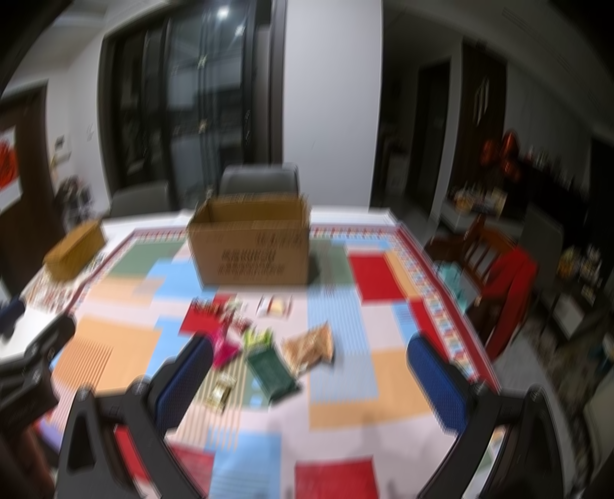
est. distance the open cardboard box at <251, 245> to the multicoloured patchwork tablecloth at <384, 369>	12 inches.
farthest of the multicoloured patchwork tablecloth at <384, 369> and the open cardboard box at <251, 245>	The open cardboard box.
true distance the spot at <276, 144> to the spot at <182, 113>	30 inches.
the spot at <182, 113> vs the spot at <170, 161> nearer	The spot at <182, 113>.
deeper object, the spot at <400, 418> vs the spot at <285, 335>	The spot at <285, 335>.
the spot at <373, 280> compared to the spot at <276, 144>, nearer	The spot at <373, 280>.
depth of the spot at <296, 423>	10 inches.
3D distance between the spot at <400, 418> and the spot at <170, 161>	76 inches.
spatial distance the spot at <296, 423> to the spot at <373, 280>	14 inches.
